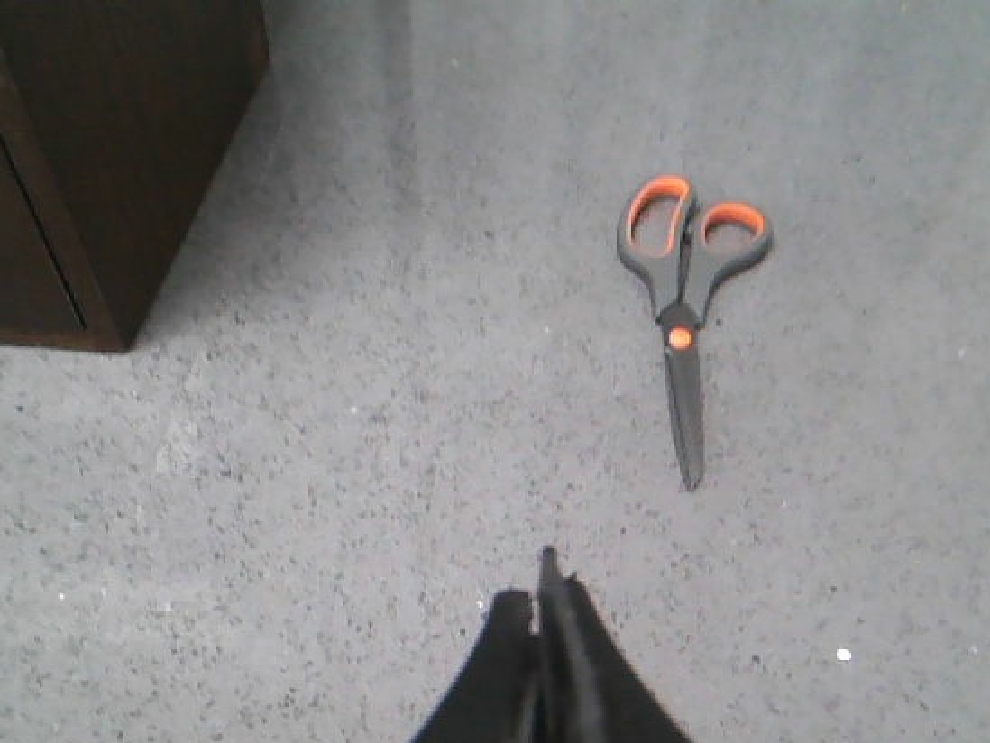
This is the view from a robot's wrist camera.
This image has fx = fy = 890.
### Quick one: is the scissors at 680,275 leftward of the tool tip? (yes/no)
No

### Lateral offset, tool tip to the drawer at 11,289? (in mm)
Left: 209 millimetres

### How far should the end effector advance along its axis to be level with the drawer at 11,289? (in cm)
About 24.9 centimetres

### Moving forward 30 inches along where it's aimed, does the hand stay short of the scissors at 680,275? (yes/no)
No

